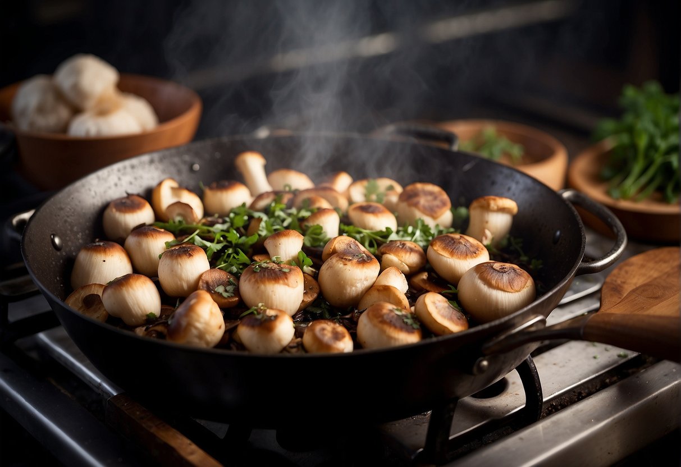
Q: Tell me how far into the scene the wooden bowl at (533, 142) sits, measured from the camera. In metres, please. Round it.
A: Looking through the camera, the wooden bowl at (533, 142) is about 0.92 metres away.
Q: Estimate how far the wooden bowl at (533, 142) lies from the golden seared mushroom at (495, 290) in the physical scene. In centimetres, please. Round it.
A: distance from the golden seared mushroom at (495, 290) to the wooden bowl at (533, 142) is roughly 41 centimetres
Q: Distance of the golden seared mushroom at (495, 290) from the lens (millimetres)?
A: From where the picture was taken, the golden seared mushroom at (495, 290) is about 534 millimetres away.
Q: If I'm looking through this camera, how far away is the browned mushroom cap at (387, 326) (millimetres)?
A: Looking through the camera, the browned mushroom cap at (387, 326) is about 501 millimetres away.
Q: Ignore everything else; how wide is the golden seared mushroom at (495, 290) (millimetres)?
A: The real width of the golden seared mushroom at (495, 290) is roughly 43 millimetres.
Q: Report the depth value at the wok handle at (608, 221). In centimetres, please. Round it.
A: The range from the camera to the wok handle at (608, 221) is 61 centimetres.
